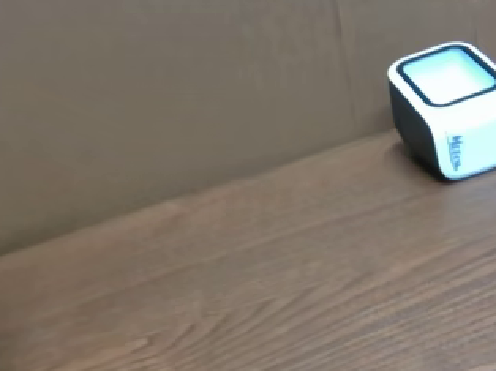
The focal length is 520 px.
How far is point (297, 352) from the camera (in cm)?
34.8
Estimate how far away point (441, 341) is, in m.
0.32
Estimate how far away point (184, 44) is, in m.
0.55
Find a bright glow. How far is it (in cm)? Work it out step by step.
Location: (449, 74)
Opposite edges: (417, 86), (479, 64)
Size in the image = √((479 − 417)² + (86 − 64)²) = 66 px
True size ≈ 6.1 cm
Depth = focal length × true size ÷ size in the image = 520 × 6.1 ÷ 66 = 48.1 cm
